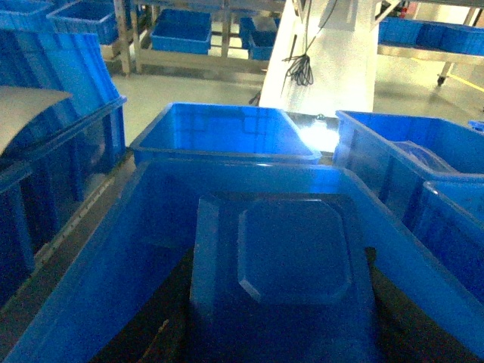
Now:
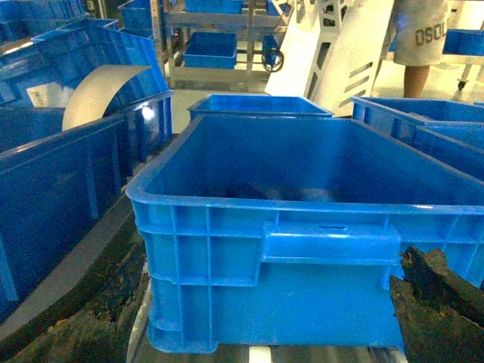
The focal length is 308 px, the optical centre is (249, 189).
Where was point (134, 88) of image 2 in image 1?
[60, 110]
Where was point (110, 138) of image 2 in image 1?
[9, 200]
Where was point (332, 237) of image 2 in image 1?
out of view
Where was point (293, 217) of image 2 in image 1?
out of view
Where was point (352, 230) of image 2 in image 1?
out of view
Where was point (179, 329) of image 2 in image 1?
out of view
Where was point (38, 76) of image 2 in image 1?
out of view
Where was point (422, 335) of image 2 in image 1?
on the gripper
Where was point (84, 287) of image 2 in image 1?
on the gripper
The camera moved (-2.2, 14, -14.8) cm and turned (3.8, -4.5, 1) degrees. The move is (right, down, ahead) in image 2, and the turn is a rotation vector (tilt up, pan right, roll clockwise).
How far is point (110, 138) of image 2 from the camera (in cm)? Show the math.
In image 1: (9, 200)
Lens distortion: small
With the camera's turn undone = (9, 200) rotated by (-3.8, 4.5, -1) degrees = (45, 223)
Shift in y = 223 - 138 = 85 px
Pixels from centre = 223 - 189 = 34 px
Depth = (focal length × move down - pixels from centre × move ahead) / shift = (308 × 14 - 34 × (-14.8)) / 85 = (4312 - (-503.2)) / 85 = 4815.2 / 85 = 56.6 cm
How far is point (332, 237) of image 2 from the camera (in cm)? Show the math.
In image 1: out of view, so can't triangulate
Depth ≈ 22.6 cm
